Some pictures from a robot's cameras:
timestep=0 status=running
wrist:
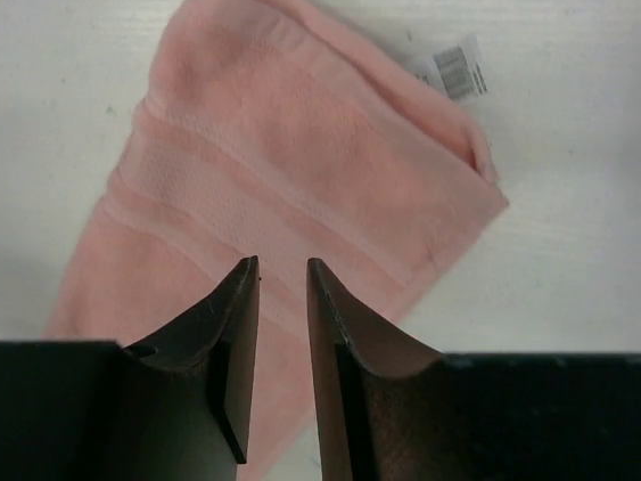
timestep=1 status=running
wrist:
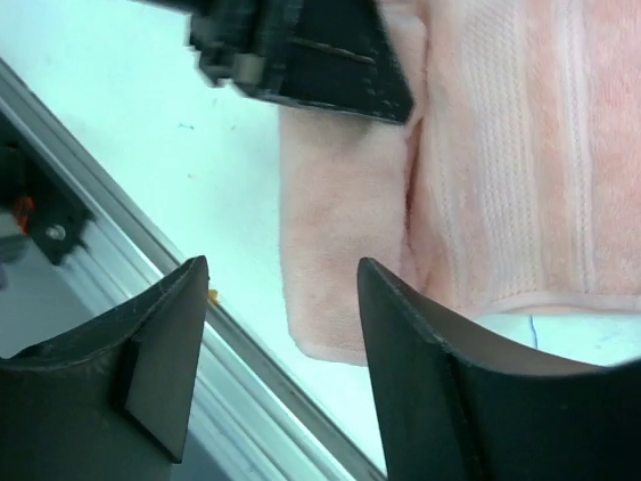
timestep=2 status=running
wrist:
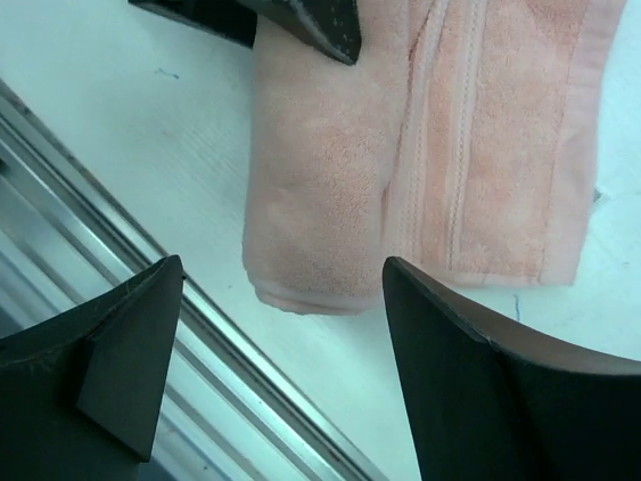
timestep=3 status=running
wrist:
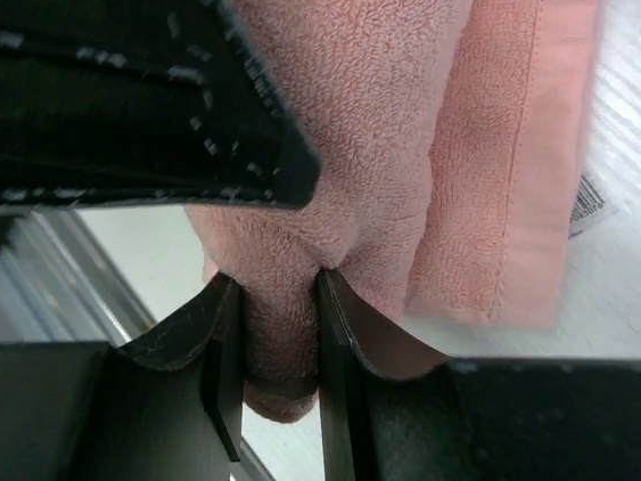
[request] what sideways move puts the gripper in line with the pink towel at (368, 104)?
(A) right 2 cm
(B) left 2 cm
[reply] (A) right 2 cm
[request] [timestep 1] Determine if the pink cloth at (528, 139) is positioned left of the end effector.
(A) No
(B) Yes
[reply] (A) No
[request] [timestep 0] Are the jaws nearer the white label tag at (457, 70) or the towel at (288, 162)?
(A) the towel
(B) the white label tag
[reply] (A) the towel
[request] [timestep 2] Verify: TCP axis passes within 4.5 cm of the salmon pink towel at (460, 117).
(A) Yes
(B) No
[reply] (B) No
